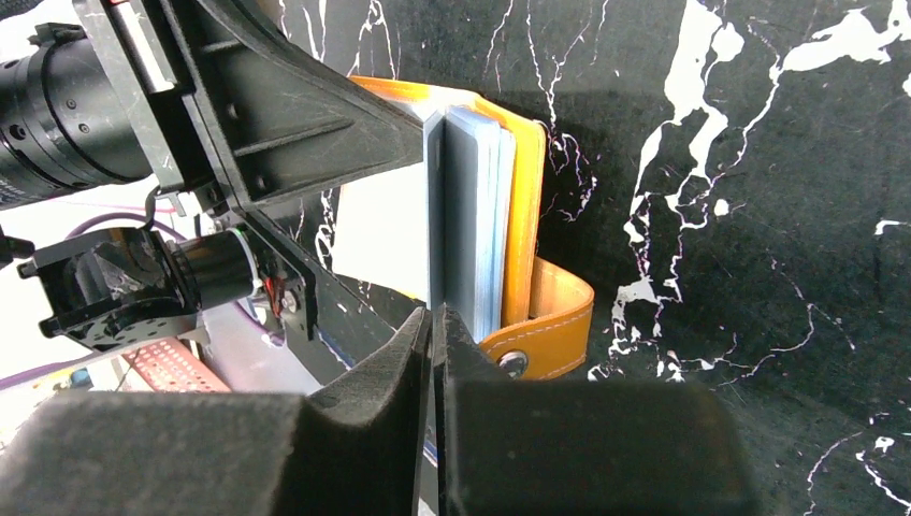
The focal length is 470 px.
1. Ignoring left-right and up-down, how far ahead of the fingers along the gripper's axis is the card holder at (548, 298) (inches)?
0.5 inches.
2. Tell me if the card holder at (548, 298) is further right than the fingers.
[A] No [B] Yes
[B]
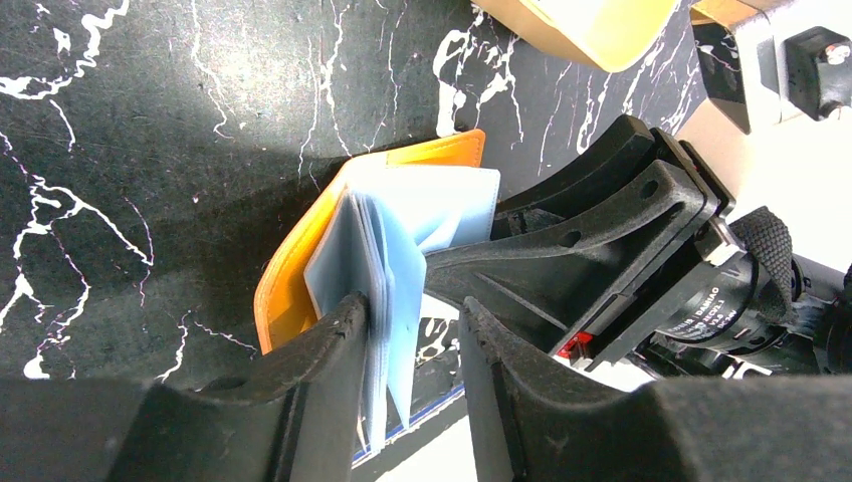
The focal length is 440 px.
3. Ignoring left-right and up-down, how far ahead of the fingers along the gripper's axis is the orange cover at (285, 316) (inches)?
0.2 inches.
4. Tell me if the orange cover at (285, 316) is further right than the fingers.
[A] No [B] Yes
[A]
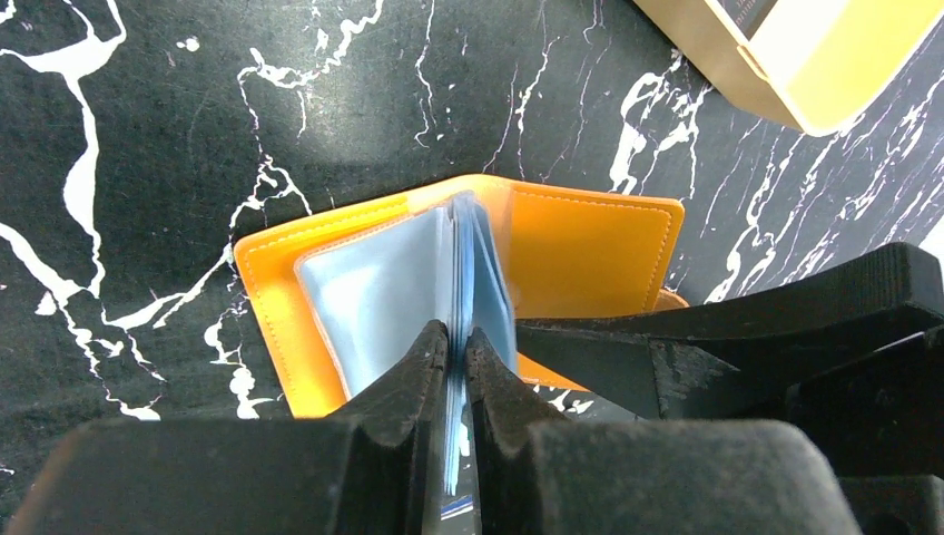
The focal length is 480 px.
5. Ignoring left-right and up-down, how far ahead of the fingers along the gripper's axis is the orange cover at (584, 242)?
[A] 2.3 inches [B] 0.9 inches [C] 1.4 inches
[C]
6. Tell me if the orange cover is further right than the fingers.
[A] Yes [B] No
[A]
